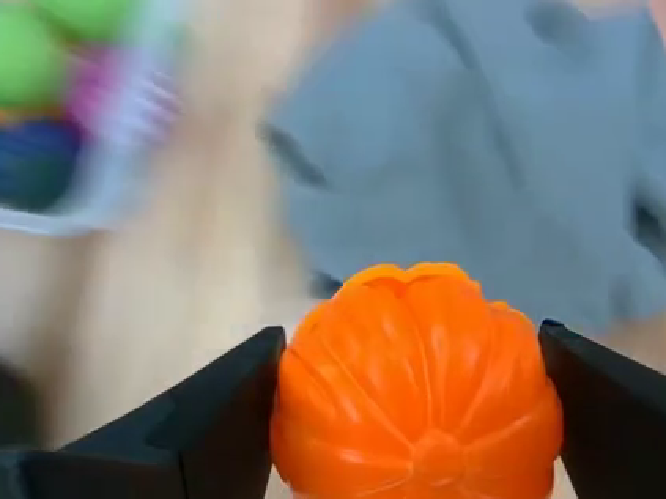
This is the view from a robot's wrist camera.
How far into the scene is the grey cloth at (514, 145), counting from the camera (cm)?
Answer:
It's 20.3 centimetres away.
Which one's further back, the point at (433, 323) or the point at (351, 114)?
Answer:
It would be the point at (351, 114).
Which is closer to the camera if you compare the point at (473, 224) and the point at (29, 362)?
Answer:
Closer: the point at (473, 224)
